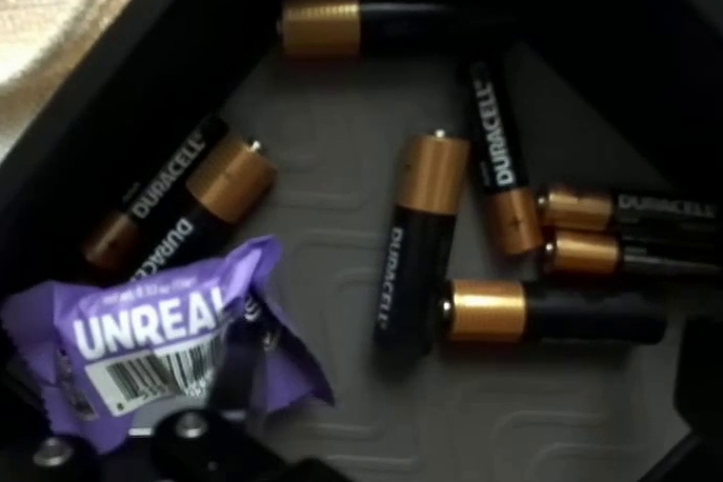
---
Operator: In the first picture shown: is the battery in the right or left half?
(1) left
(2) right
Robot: 2
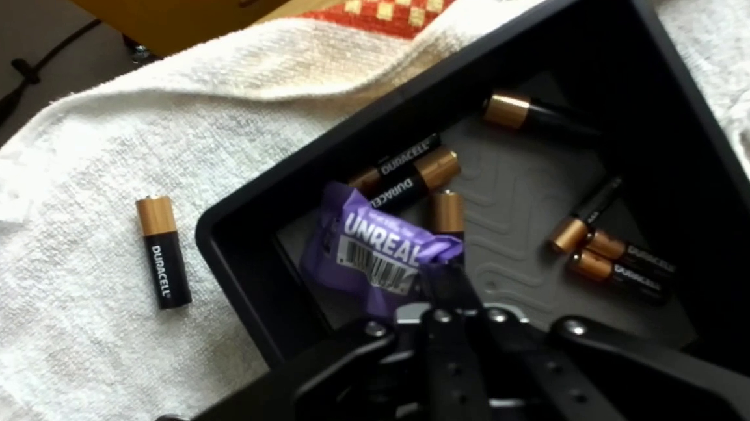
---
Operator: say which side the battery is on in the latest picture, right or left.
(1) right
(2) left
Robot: 2
